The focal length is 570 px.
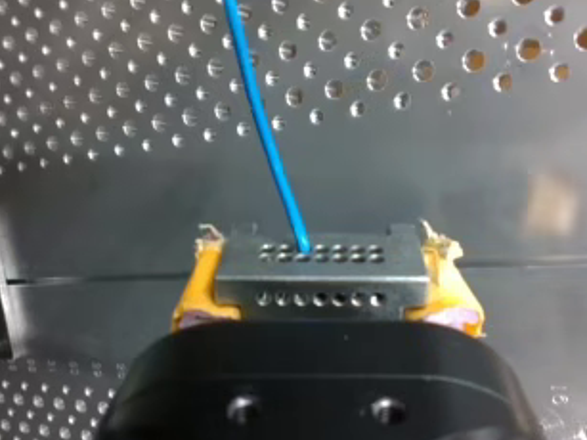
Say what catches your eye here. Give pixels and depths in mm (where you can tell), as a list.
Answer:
- dark grey connector (318, 278): 109 mm
- blue cable (262, 125)

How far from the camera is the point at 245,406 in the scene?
0.074 m

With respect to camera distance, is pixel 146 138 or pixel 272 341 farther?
pixel 146 138

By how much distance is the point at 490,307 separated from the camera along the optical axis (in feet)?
0.765

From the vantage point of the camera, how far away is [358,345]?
0.083m

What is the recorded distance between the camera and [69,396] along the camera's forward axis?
369 millimetres

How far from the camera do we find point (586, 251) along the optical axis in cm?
21.3

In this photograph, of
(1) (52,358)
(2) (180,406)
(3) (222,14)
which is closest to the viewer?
(2) (180,406)

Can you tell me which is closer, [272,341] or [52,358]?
[272,341]

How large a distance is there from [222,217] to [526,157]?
0.147 meters

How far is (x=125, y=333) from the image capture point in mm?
338

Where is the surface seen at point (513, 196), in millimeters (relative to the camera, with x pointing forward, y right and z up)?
(223, 86, 9)

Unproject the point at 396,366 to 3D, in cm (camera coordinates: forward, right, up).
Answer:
(7.9, 1.4, -2.0)

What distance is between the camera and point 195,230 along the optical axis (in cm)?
30.3

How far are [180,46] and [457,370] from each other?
0.250 metres

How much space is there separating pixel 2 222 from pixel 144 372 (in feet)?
1.106

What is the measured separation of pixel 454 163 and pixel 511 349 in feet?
0.261

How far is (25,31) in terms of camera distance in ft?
1.119
